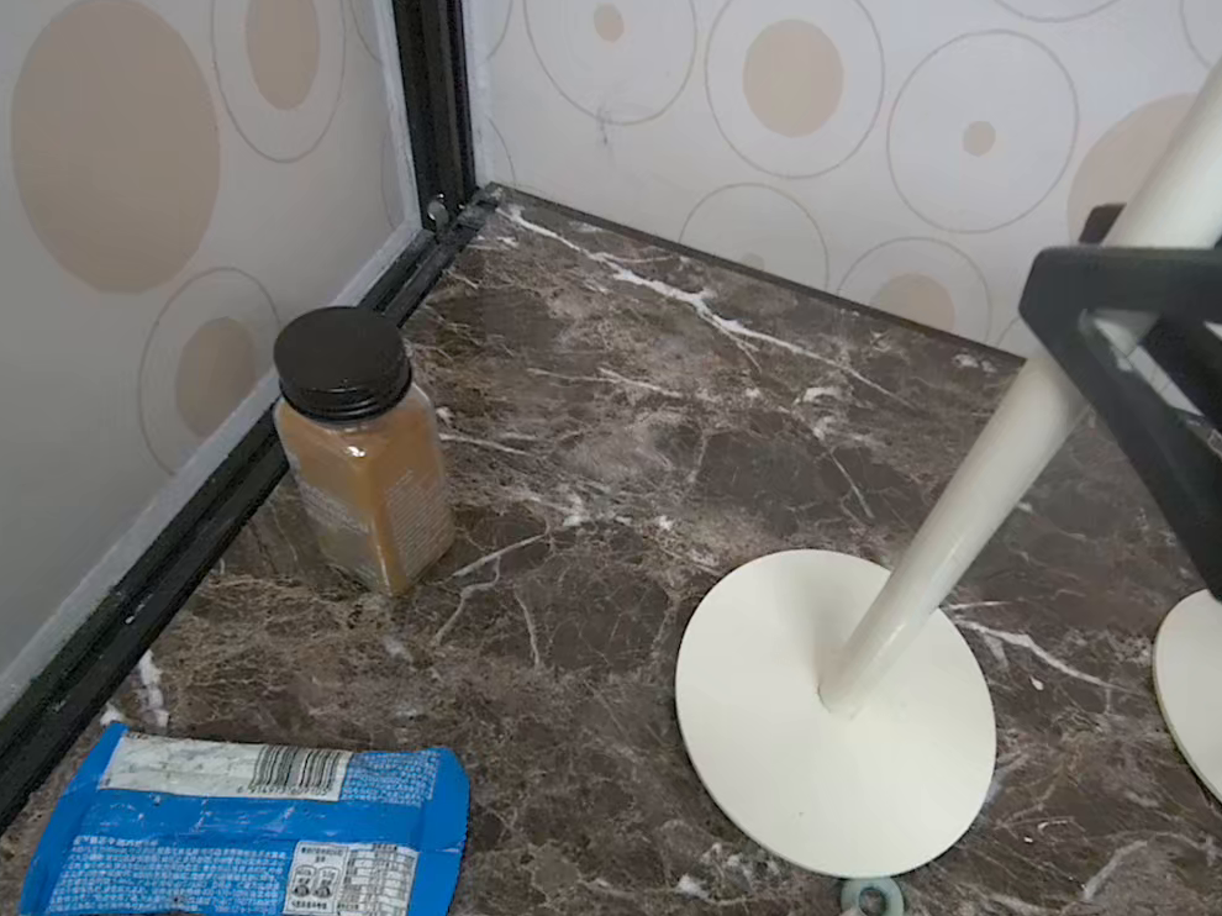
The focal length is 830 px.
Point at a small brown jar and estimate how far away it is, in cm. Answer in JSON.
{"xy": [357, 417], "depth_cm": 28.3}
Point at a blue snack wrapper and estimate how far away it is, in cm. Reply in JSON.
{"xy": [184, 825], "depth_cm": 27.9}
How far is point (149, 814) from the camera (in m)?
0.28
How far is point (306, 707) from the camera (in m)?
0.32
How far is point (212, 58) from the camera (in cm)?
36.7
